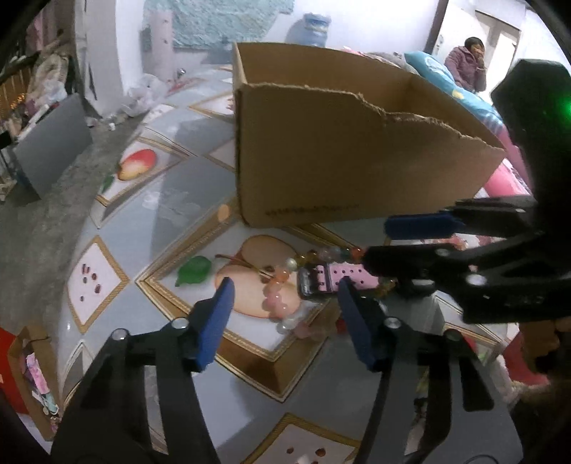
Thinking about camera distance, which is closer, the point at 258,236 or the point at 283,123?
the point at 283,123

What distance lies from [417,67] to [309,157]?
0.949 meters

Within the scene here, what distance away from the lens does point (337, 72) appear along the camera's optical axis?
26.2cm

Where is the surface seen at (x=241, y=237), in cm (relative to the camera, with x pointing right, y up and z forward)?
(-3.6, -0.8, 17.1)

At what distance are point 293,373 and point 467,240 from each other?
0.250m

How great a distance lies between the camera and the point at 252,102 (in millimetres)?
89

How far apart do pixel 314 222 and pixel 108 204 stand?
207 millimetres

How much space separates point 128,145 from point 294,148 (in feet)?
0.842

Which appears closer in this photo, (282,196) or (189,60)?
(282,196)

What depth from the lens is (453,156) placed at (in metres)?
0.140

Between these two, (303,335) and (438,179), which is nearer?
(303,335)

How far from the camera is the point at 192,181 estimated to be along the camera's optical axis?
0.199 meters

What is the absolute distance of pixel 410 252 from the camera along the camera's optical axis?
10.0cm

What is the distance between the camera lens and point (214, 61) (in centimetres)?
151.1

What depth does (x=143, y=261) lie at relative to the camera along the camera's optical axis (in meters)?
0.145

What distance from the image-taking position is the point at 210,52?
143.3 cm

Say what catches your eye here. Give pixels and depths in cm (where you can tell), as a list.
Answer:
- open cardboard box (350,168): 13.7 cm
- fruit-patterned tablecloth (150,228): 16.2 cm
- grey bin (50,150)
- pink-strapped watch (335,277)
- person (468,61)
- bead bracelet (282,303)

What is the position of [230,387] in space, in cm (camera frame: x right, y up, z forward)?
(-3.5, -9.9, 10.6)
